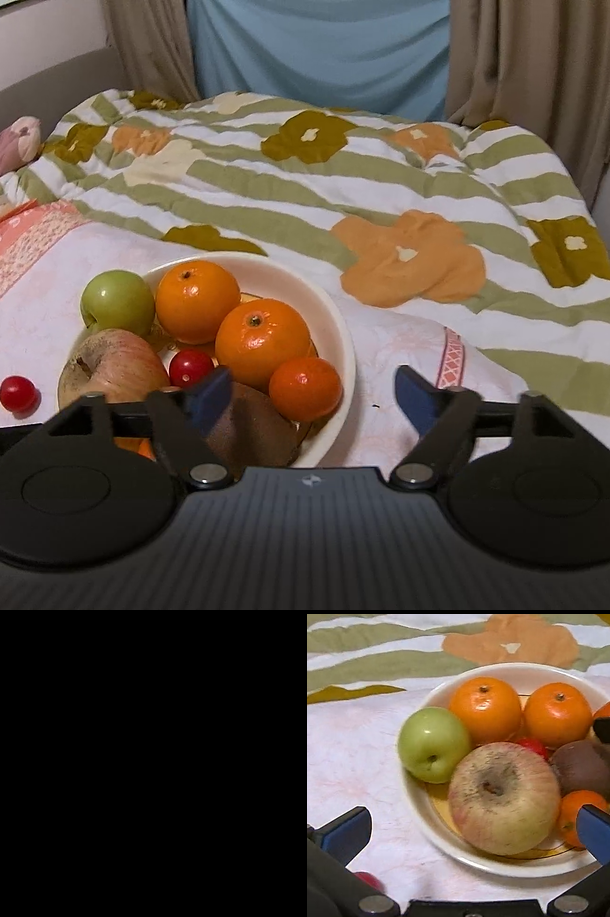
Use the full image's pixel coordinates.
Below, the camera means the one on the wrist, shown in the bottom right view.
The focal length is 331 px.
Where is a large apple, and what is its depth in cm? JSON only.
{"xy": [504, 797], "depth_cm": 19.0}
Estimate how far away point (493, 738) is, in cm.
26.2
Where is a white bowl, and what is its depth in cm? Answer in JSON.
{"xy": [590, 687], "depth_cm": 29.0}
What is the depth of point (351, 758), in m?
0.289
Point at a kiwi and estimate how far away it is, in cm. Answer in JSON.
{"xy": [590, 770], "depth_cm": 22.7}
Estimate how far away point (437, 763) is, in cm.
22.5
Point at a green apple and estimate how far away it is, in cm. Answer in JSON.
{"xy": [433, 744], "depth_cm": 22.2}
